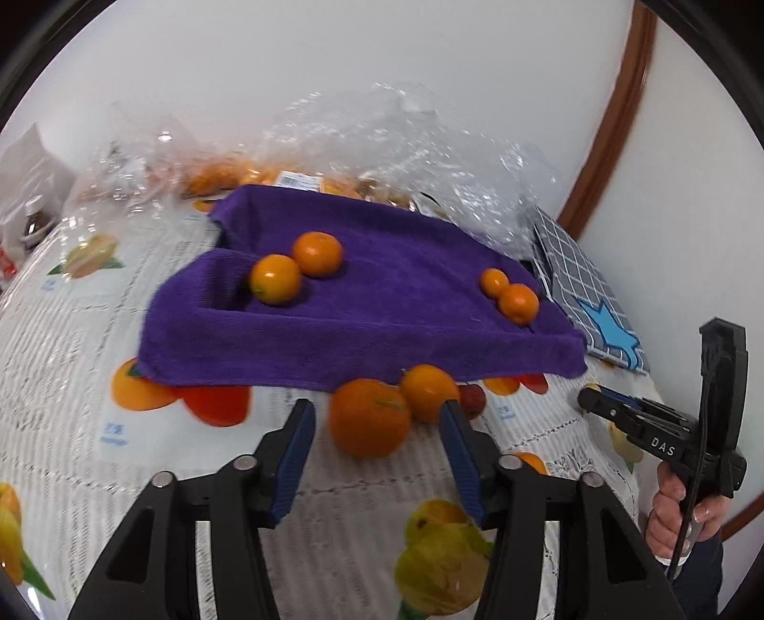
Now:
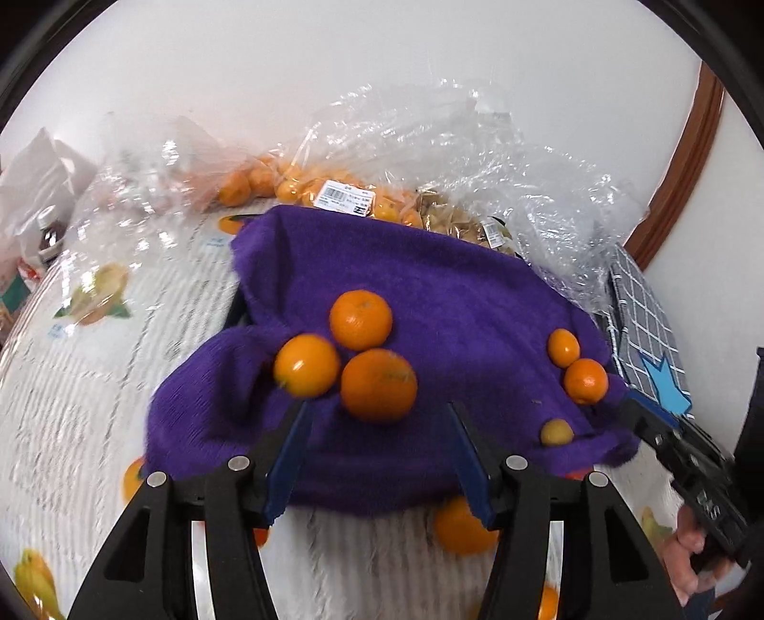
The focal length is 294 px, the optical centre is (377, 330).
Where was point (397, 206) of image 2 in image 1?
[341, 187]
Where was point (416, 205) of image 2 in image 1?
[356, 188]
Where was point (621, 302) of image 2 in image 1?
[548, 254]
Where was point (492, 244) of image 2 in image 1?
[423, 213]
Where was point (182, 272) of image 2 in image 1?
[166, 237]
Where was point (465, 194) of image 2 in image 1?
[398, 176]
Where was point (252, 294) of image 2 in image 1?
[232, 231]
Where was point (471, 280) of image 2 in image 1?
[406, 239]
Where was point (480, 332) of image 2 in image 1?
[417, 271]
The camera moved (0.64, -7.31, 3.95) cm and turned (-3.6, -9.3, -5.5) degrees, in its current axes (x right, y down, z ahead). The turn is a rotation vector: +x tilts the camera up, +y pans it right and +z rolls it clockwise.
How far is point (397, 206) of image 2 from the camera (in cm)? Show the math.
Match in image 1: (341, 187)
Lens distortion: too large to triangulate
Estimated depth ~ 29.4 cm
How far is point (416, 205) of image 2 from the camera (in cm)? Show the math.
Match in image 1: (356, 188)
Lens distortion: too large to triangulate
Estimated depth ~ 31.5 cm
